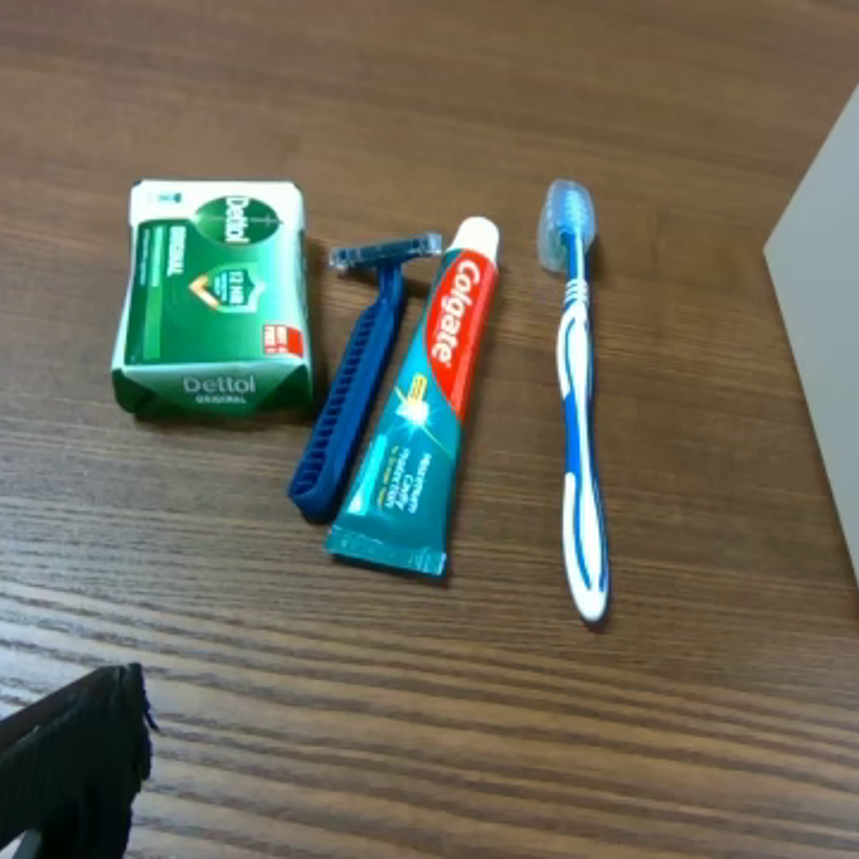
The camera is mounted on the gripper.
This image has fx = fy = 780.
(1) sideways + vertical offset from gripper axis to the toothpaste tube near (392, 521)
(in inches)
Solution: It's 1.5 in to the left and 2.0 in down in the gripper's frame.
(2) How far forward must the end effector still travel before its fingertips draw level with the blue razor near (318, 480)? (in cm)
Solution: 12.8 cm from the fingertips.
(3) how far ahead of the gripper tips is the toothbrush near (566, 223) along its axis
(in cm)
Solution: 23.9 cm.
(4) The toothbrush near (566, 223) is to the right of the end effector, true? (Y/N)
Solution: Y
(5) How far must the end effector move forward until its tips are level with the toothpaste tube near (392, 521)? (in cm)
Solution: Roughly 12.2 cm ahead of the tips.
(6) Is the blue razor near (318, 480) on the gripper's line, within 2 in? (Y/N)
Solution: N
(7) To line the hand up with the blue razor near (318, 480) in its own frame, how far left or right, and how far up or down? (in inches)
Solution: To line the gripper up with the blue razor near (318, 480) in its own frame, it should move 2.4 in to the left and 1.6 in down.
